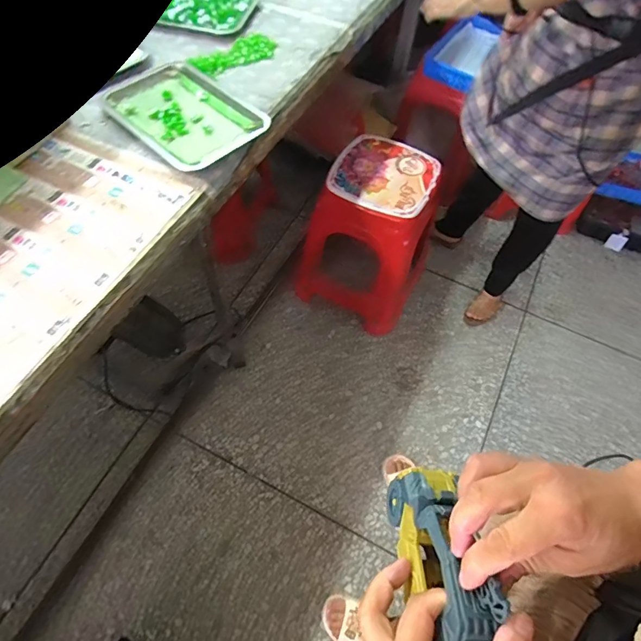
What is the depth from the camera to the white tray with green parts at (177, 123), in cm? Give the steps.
Opposite edges: (103, 101), (270, 124)
Physical size across the line of sight ≈ 31.6 cm
Size in pixels = √((270 − 103)² + (124 − 101)²) = 169 px
Focal length ≈ 430 px
Distance from the camera = focal length × physical size ÷ size in pixels = 430 × 31.6 ÷ 169 = 80.4 cm
